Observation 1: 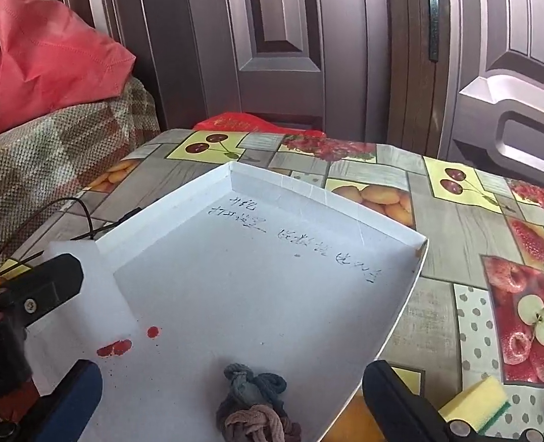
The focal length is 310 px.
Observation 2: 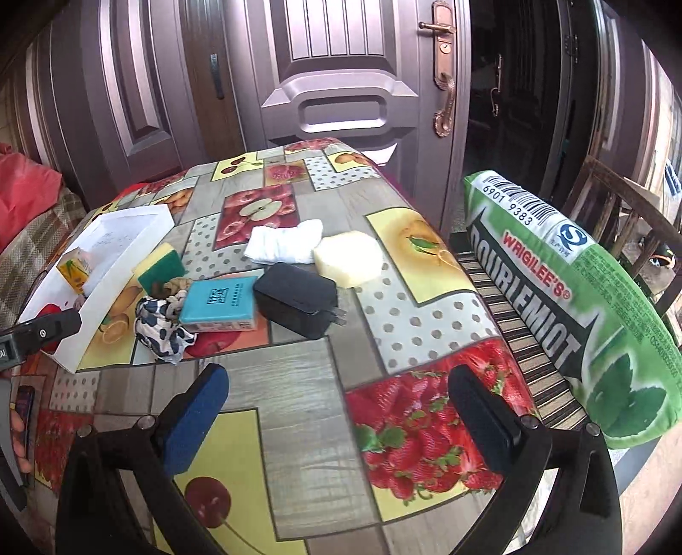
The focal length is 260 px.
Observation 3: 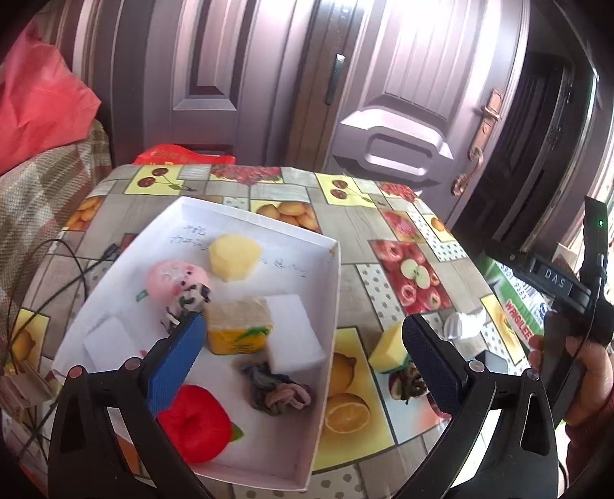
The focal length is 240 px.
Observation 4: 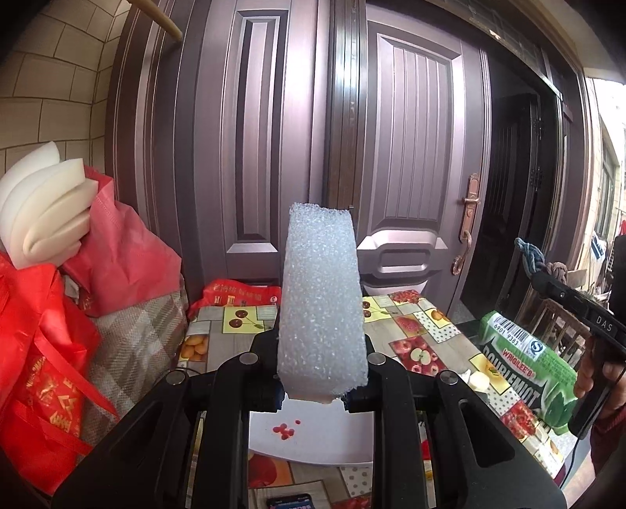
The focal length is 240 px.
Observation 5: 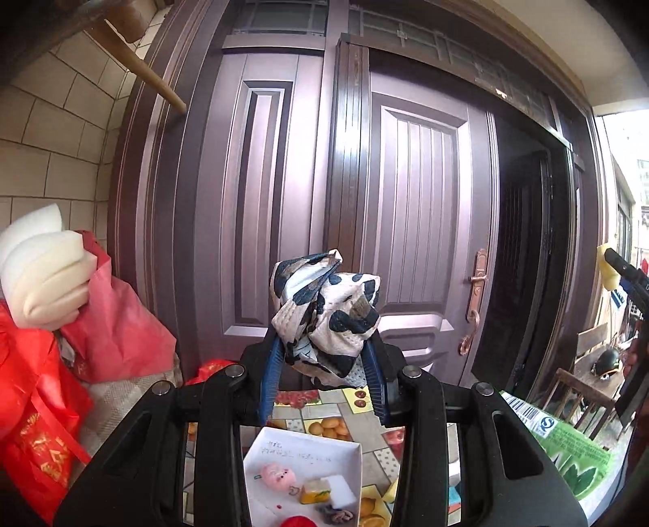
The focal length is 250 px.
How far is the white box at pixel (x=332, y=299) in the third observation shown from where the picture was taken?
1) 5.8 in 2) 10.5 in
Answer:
2
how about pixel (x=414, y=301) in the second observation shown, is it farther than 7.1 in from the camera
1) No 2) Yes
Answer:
2
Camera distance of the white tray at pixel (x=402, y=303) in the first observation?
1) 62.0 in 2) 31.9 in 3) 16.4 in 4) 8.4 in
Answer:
4
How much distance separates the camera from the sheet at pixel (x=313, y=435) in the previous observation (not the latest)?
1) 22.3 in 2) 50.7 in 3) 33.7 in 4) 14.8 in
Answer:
4
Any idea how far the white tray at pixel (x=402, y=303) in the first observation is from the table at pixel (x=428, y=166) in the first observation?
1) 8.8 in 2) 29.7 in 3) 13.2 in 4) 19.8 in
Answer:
3
